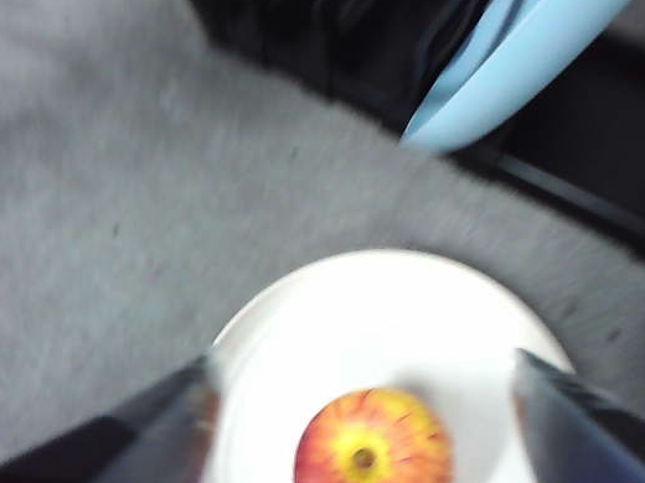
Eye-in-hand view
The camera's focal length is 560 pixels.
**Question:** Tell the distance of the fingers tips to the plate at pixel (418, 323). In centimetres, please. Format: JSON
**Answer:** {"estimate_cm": 16.8}

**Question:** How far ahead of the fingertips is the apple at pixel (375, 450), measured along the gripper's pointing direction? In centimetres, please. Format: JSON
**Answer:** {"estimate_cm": 6.5}

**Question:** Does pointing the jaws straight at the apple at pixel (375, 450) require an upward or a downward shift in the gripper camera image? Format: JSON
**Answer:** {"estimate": "down"}

